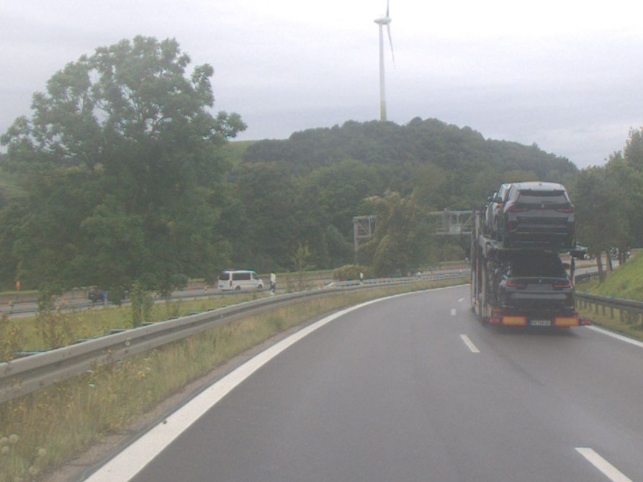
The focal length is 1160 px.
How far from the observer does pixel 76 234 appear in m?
52.8

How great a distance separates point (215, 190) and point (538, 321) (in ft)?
99.7

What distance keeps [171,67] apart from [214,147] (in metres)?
4.90

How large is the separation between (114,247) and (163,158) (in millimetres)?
5522

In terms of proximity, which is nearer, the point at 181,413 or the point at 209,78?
the point at 181,413

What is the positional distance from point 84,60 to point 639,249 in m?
31.6

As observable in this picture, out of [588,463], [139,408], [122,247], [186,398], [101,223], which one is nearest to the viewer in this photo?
[588,463]

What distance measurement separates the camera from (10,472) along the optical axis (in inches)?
305

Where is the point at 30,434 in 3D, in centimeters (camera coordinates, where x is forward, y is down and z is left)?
(913, 144, 227)

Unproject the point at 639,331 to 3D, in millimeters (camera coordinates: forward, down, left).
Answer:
(30638, 2280, -8440)

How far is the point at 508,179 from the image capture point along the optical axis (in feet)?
91.2

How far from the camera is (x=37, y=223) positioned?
51.4m

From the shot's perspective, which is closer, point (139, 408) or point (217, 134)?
point (139, 408)

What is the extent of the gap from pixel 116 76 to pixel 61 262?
36.9ft

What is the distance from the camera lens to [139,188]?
176ft

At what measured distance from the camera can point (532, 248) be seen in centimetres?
2865

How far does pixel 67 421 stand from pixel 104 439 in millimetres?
675

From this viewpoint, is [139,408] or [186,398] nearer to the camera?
[139,408]

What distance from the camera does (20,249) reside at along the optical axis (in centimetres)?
5123

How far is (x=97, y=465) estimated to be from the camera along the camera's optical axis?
29.8 feet

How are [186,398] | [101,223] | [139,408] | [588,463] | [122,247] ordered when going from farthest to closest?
1. [122,247]
2. [101,223]
3. [186,398]
4. [139,408]
5. [588,463]

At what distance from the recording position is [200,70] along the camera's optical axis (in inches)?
2092

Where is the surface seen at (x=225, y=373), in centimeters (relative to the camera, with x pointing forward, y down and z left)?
(1713, 185, 142)
